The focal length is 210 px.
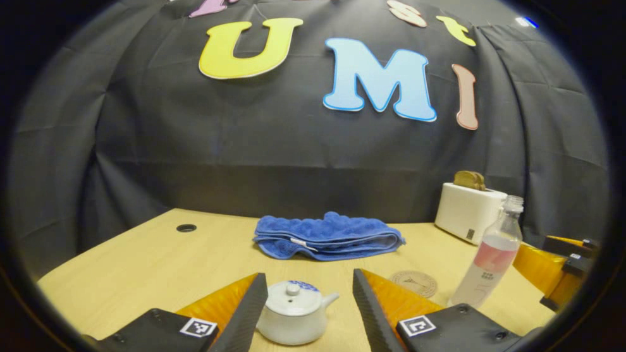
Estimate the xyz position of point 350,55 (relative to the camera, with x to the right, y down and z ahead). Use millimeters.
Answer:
(121, -437, 533)

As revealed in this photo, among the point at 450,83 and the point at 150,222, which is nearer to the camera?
the point at 150,222

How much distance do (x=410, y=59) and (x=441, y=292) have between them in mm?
745

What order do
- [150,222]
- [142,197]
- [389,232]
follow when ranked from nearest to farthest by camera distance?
[389,232] → [150,222] → [142,197]

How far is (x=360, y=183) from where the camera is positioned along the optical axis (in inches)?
22.84

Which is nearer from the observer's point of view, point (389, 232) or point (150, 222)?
point (389, 232)

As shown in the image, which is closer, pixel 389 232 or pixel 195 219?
pixel 389 232

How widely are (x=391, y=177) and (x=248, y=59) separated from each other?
609 millimetres

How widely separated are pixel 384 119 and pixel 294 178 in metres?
0.335

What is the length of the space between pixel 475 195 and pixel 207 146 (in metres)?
0.771

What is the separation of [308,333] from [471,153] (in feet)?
2.336

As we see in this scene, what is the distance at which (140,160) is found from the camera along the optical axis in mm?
520

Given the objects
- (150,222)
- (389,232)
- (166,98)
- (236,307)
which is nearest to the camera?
(236,307)

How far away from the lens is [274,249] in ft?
1.300

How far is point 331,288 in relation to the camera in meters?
0.279

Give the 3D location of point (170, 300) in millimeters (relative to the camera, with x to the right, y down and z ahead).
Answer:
(-207, 201, 182)

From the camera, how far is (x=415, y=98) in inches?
21.11

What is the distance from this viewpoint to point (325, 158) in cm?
57.1

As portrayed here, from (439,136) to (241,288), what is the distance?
0.679 metres

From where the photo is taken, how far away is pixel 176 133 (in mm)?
528

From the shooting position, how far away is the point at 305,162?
0.571 m

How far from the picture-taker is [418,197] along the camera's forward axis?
58.3 centimetres

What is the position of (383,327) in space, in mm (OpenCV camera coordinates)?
(32, 76, 61)
